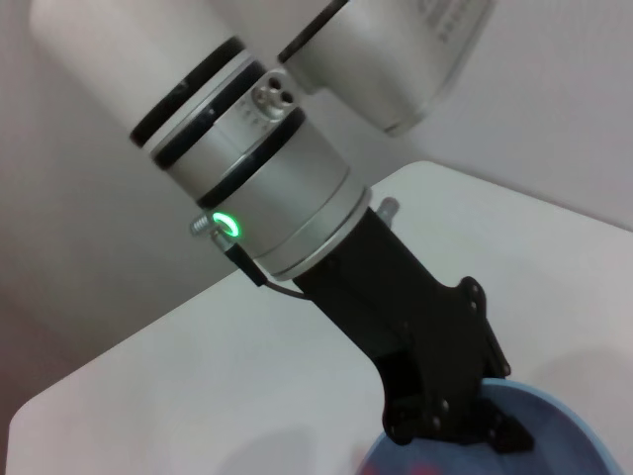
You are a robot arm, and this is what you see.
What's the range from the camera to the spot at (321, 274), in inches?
10.1 in
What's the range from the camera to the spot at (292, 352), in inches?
22.1 in
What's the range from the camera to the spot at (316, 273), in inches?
10.1 in
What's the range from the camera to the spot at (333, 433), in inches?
18.3 in
